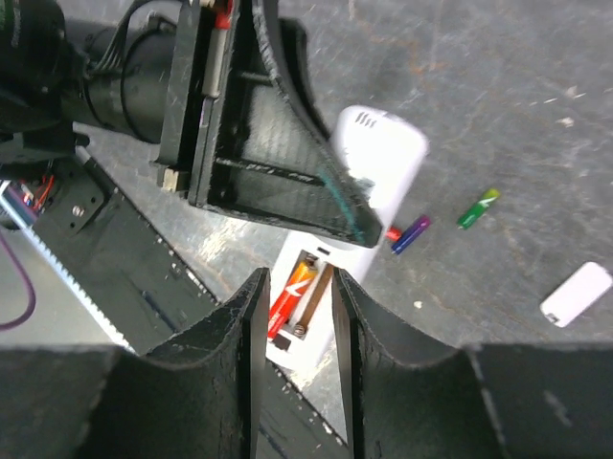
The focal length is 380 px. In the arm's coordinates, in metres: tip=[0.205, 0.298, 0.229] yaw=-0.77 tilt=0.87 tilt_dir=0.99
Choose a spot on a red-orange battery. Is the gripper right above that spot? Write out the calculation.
Red-orange battery: pixel (305, 273)
Where the gripper would land: (317, 263)
Error right in the picture ≈ -0.006 m
Error up in the picture ≈ -0.005 m
Picture right, in the arm's axes = (cos(yaw), sin(yaw)) = (cos(-0.77), sin(-0.77)) = (0.718, -0.696)
Picture up, in the arm's axes = (-sin(yaw), cos(yaw)) = (0.696, 0.718)
Move = error right · picture right + error up · picture up = -0.006 · (0.718, -0.696) + (-0.005) · (0.696, 0.718) = (-0.008, 0.001) m
New position = tip + move = (0.205, 0.298) + (-0.008, 0.001) = (0.197, 0.299) m
Length of the move = √((-0.008)² + 0.001²) = 0.008 m
Lined up (within 0.02 m)? 0.008 < 0.02, so yes
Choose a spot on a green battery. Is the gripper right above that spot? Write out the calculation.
Green battery: pixel (465, 222)
Where the gripper would land: (317, 263)
Error right in the picture ≈ 0.102 m
Error up in the picture ≈ 0.017 m
Picture right, in the arm's axes = (cos(yaw), sin(yaw)) = (cos(-0.77), sin(-0.77)) = (0.718, -0.696)
Picture up, in the arm's axes = (-sin(yaw), cos(yaw)) = (0.696, 0.718)
Move = error right · picture right + error up · picture up = 0.102 · (0.718, -0.696) + 0.017 · (0.696, 0.718) = (0.085, -0.059) m
New position = tip + move = (0.205, 0.298) + (0.085, -0.059) = (0.290, 0.239) m
Length of the move = √(0.085² + (-0.059)²) = 0.103 m
Lined up (within 0.02 m)? 0.103 ≥ 0.02, so no
